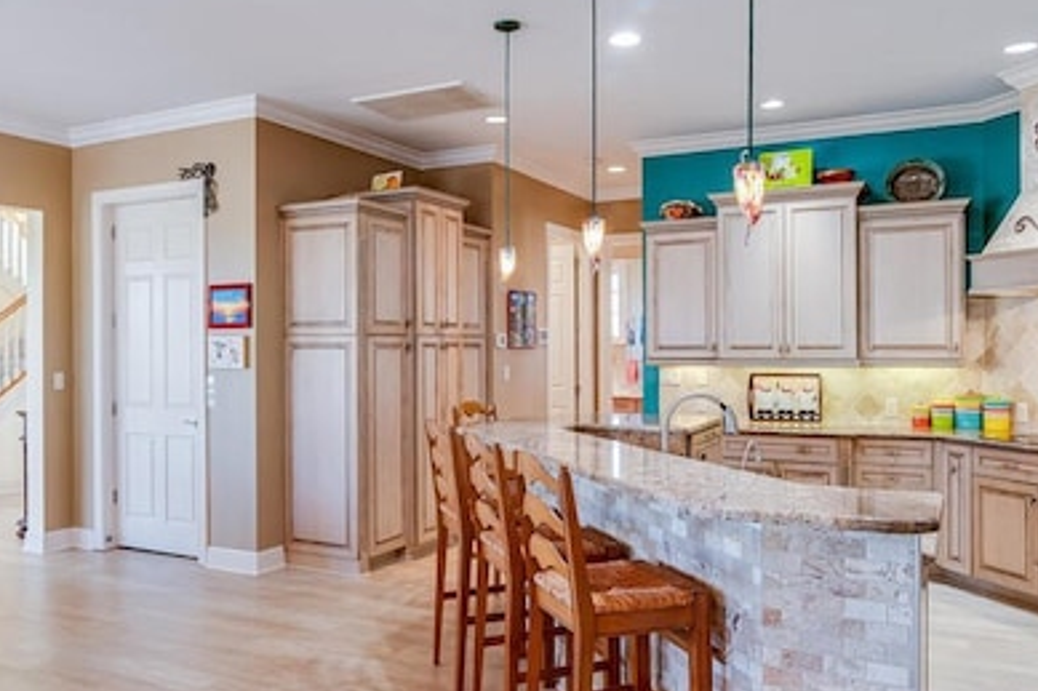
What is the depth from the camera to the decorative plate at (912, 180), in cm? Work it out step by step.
Edge pixels: (885, 181), (946, 181)
Real size across the line of sight ≈ 37.7 cm
Size in the image = 946 − 885 = 61 px
Focal length ≈ 880 px
Depth = focal length × real size / size in the image = 880 × 37.7 / 61 = 543.9 cm
